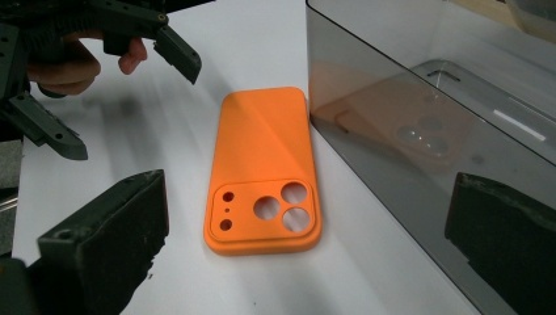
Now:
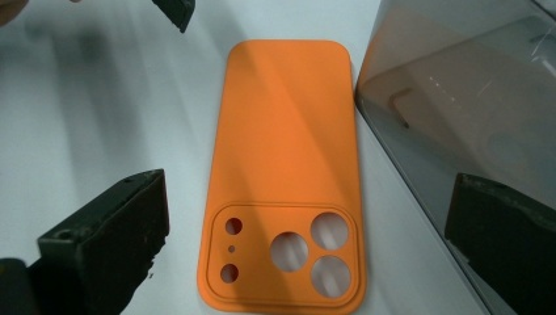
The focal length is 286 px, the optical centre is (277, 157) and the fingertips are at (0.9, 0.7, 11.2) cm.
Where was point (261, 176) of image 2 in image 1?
[246, 166]
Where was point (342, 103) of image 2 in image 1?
[300, 120]
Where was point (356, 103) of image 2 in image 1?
[311, 121]
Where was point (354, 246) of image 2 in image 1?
[311, 199]
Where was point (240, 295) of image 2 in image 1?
[234, 237]
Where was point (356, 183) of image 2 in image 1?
[311, 164]
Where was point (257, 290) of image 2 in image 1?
[245, 233]
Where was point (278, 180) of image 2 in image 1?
[257, 167]
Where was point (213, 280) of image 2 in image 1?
[214, 230]
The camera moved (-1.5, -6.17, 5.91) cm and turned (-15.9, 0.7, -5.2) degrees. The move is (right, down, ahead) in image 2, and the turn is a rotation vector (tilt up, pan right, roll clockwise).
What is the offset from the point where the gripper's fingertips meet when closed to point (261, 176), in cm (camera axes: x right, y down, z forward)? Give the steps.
Match in image 1: (246, 166)
Lens distortion: small
Corrected for the turn = (246, 166) rotated by (15.9, -0.7, 5.2) degrees = (244, 82)
Shift in y = 82 - 176 = -94 px
Pixels from centre = 82 - 157 = -75 px
Depth = (focal length · move down - pixels from centre · move ahead) / shift = (286 · (-6.17) - (-75) · 5.91) / (-94) = (-1764.62 - (-443.25)) / (-94) = -1321.37 / (-94) = 14.1 cm
Right of the camera = (x - centre x) · depth / focal length = (261 - 277) · 14.1 / 286 = -0.8 cm
Down from the camera = (y - centre y) · depth / focal length = (176 - 157) · 14.1 / 286 = 0.9 cm
Offset = (right, down, depth) - fingertips = (-0.8, 0.9, 14.1) - (0.9, 0.7, 11.2) = (-1.7, 0.2, 2.9) cm
Between the fingers? no
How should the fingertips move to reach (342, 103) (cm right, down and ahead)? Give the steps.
Match in image 1: (300, 120)
Lens distortion: small
Corrected for the turn = (300, 120) rotated by (15.9, -0.7, 5.2) degrees = (305, 37)
Shift in y = 37 - 103 = -66 px
Pixels from centre = 37 - 157 = -120 px
Depth = (focal length · move down - pixels from centre · move ahead) / shift = (286 · (-6.17) - (-120) · 5.91) / (-66) = (-1764.62 - (-709.2)) / (-66) = -1055.42 / (-66) = 16.0 cm
Right of the camera = (x - centre x) · depth / focal length = (342 - 277) · 16.0 / 286 = 3.6 cm
Down from the camera = (y - centre y) · depth / focal length = (103 - 157) · 16.0 / 286 = -3.0 cm
Offset = (right, down, depth) - fingertips = (3.6, -3.0, 16.0) - (0.9, 0.7, 11.2) = (2.7, -3.7, 4.8) cm
Between the fingers? no
